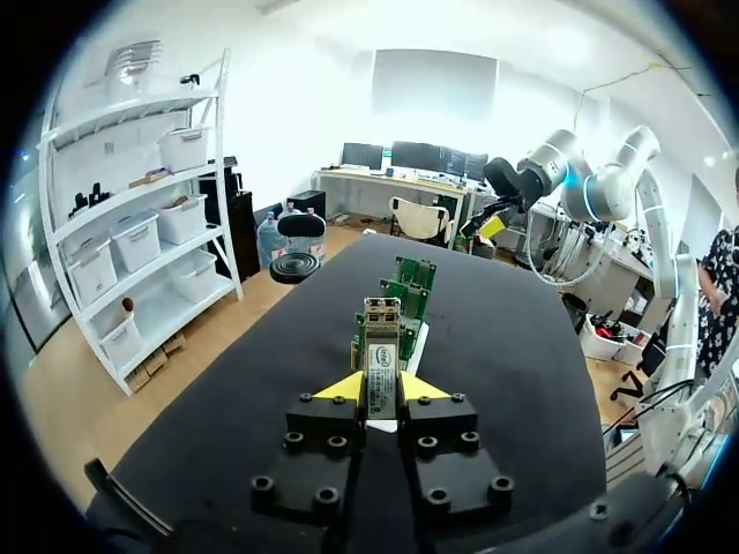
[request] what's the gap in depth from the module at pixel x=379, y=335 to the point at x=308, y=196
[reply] 2.32 metres behind.
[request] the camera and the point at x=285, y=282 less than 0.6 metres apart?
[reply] no
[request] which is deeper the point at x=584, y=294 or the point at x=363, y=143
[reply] Farther: the point at x=363, y=143
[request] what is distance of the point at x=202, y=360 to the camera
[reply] It's about 1.09 metres away.
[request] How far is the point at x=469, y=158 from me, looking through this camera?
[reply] Its depth is about 2.40 metres.
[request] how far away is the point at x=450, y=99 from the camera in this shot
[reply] The camera is 2.31 metres from the point at x=450, y=99.
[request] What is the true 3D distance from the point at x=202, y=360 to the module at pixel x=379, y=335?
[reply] Estimated: 1.50 metres.
